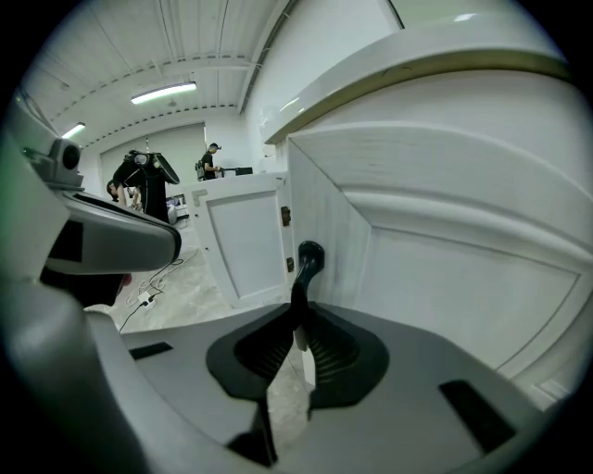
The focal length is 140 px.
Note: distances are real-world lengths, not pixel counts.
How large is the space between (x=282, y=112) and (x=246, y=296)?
1.881 ft

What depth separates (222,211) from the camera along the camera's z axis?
353mm

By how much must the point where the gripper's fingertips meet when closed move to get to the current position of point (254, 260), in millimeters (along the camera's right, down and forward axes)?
(-133, 26, 341)

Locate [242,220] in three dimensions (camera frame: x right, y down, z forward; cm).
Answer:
(-15.7, -4.6, 38.6)

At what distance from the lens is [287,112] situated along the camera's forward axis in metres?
0.24

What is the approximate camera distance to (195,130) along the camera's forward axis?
2.84m

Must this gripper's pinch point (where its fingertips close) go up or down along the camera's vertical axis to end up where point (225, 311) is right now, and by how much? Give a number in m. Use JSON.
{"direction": "down", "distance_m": 0.379}

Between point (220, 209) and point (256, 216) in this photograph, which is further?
point (256, 216)

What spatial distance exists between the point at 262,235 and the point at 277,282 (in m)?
0.21

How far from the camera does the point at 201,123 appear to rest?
2818 millimetres

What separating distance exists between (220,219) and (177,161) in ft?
14.85

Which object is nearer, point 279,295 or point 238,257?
point 238,257

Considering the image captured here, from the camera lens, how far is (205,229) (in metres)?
0.34

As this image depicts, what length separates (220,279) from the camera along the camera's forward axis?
1.357ft

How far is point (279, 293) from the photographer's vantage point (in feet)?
1.76

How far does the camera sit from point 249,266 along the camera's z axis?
0.45 meters

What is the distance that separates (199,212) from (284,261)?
316mm

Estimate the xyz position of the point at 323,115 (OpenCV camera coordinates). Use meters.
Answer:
(0.050, -0.223, 0.205)

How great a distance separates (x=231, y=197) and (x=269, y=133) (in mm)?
209

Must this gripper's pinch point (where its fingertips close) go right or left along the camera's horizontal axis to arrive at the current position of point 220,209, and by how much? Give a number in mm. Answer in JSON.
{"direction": "left", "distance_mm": 199}

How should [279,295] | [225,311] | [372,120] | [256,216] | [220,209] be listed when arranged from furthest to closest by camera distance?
1. [225,311]
2. [279,295]
3. [256,216]
4. [220,209]
5. [372,120]

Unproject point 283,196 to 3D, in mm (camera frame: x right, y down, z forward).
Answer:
(-38, -121, 410)

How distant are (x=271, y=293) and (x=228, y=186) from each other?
1.341ft

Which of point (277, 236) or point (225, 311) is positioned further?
point (225, 311)

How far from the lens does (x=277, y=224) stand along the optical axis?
17.25 inches

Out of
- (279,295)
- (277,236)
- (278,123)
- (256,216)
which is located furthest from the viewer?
(279,295)

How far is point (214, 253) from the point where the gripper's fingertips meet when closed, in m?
0.36
